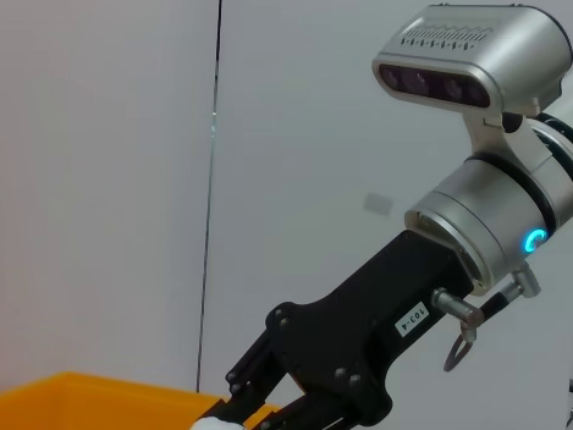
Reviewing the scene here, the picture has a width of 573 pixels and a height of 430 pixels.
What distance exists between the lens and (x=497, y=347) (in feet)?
2.52

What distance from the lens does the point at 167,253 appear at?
0.78 m

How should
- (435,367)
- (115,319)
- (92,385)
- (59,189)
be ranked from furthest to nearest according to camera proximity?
(435,367), (115,319), (59,189), (92,385)

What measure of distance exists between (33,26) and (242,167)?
329mm

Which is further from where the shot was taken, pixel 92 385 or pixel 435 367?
pixel 435 367

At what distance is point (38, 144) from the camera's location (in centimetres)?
58.2

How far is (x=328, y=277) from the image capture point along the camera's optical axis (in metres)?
0.82

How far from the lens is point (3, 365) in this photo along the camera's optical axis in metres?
0.56

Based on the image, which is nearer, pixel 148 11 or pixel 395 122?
pixel 148 11

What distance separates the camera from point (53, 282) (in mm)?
608

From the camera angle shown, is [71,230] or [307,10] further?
[307,10]

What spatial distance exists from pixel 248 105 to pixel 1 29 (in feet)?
1.15

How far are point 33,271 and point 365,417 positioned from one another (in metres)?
0.36

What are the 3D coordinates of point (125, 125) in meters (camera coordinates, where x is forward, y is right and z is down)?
(0.692, -0.150, -0.084)

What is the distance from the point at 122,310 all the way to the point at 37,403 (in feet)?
0.62

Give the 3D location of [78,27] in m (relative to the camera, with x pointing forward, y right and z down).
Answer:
(0.621, -0.173, -0.156)

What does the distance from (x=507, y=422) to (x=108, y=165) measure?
47.2 centimetres

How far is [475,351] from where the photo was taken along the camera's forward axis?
775 mm

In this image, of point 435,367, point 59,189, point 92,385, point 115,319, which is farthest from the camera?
point 435,367

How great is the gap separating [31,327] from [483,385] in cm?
45.3

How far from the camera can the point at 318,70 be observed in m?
0.83

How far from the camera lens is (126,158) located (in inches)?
27.47

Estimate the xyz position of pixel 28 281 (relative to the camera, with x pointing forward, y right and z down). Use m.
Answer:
(0.581, -0.201, 0.052)
